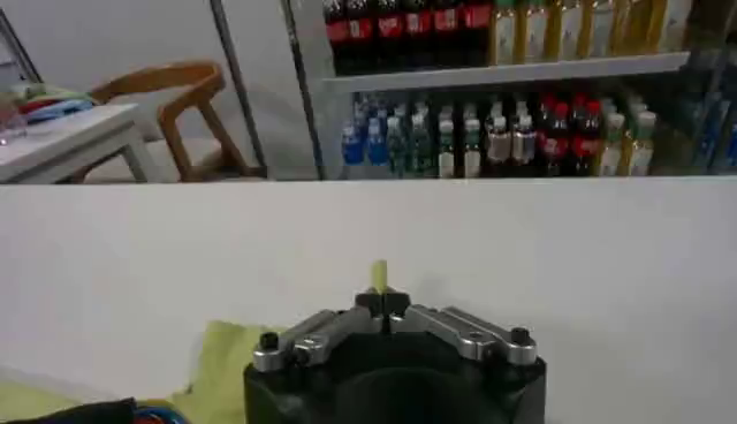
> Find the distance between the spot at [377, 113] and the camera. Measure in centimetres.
~123.6 cm
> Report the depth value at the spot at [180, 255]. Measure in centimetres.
~33.0 cm
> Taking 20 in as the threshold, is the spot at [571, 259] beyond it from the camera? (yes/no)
no
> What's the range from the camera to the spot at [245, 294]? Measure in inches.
~10.9 in
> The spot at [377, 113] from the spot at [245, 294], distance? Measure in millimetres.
~1044 mm
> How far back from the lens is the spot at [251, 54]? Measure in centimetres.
~170.2 cm
